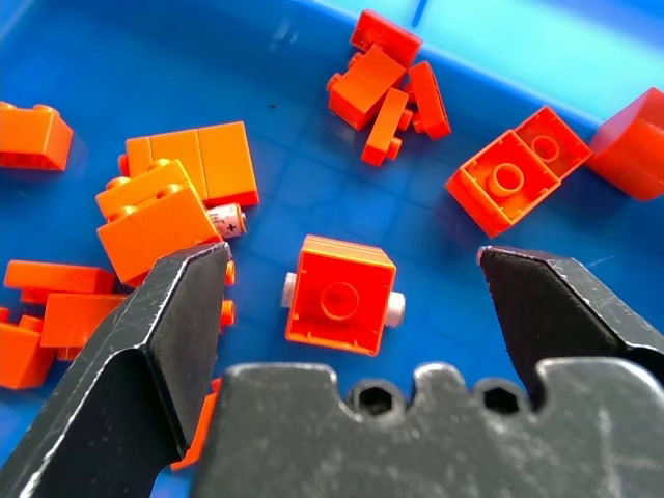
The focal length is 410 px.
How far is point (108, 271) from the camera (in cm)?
15.3
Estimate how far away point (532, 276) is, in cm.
8.2
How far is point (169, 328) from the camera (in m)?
0.067
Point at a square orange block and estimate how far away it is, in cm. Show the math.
Pixel: (340, 295)
Edges: (294, 286), (386, 303)
Apparent span = sqrt((386 - 294)^2 + (303 - 286)^2) = 94 px
Actual span: about 3.0 cm
Distance from the camera = focal length * actual span / apparent span = 410 * 3.0 / 94 = 13.1 cm
